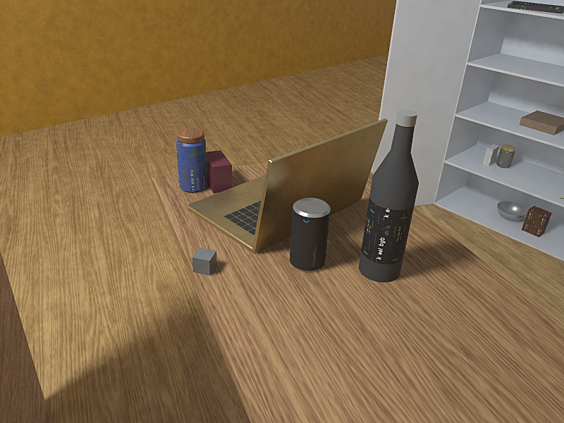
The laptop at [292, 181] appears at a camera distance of 884 mm.
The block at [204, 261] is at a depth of 861 mm.
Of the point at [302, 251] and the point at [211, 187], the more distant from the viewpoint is the point at [211, 187].
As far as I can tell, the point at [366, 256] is 874 mm from the camera.
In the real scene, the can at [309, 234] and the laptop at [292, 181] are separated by 103 mm, point to point.
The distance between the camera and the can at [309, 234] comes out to 851 mm.
